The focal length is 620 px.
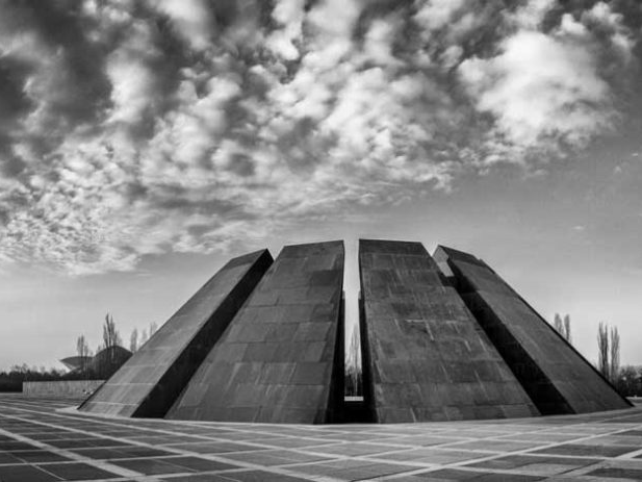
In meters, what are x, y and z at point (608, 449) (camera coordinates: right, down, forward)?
(5.50, 3.99, 11.57)

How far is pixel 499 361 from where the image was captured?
69.3ft

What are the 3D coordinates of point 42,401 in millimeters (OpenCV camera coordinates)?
(-16808, 9695, 38168)

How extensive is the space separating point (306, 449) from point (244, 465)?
8.03 ft

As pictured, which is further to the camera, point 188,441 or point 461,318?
point 461,318

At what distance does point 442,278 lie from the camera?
24.7m

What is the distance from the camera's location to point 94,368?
7354 cm

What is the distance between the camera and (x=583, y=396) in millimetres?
21587

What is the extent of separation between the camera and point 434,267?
81.7 feet

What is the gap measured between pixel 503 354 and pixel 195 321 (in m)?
12.0

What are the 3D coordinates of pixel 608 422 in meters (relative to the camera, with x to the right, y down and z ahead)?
(8.31, 5.25, 17.46)

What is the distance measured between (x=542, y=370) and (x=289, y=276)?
10077 millimetres

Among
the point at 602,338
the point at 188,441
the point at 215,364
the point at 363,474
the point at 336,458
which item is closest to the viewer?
the point at 363,474

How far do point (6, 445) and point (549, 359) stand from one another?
1758 centimetres

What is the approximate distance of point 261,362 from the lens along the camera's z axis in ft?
68.8

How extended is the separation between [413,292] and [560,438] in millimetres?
10197

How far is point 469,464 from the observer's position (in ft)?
33.1

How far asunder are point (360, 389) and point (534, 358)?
77.0 ft

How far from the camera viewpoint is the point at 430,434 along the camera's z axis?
15.0m

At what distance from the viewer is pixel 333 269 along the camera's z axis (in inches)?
943

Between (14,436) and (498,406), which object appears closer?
(14,436)

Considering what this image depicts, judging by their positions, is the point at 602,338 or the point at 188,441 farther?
the point at 602,338

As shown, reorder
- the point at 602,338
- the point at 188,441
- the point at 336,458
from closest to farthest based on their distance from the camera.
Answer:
the point at 336,458 < the point at 188,441 < the point at 602,338
